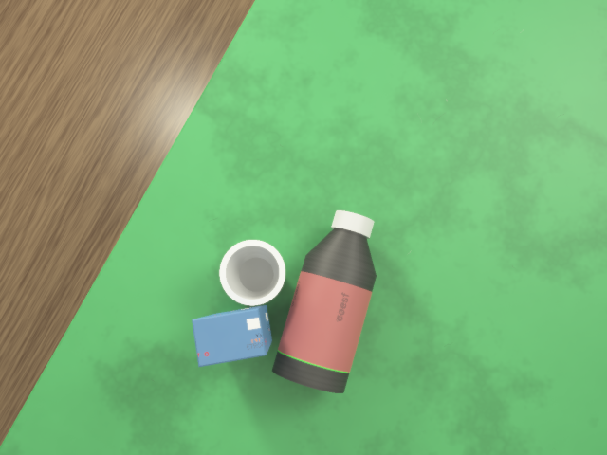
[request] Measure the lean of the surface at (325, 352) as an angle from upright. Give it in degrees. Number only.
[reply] 80
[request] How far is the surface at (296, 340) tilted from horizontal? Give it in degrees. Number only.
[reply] 39
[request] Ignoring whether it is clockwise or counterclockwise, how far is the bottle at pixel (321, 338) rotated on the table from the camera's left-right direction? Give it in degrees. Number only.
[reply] 74
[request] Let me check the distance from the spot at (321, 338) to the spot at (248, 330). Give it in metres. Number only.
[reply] 0.073
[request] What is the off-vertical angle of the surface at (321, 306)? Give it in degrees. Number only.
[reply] 76
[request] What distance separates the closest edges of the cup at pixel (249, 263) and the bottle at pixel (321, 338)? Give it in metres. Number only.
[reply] 0.011
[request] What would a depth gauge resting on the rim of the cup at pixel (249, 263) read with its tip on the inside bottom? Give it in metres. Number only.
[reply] 0.046
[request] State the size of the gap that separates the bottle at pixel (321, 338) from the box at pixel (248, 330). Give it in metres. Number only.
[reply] 0.006
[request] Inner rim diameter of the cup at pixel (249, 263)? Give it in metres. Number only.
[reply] 0.038
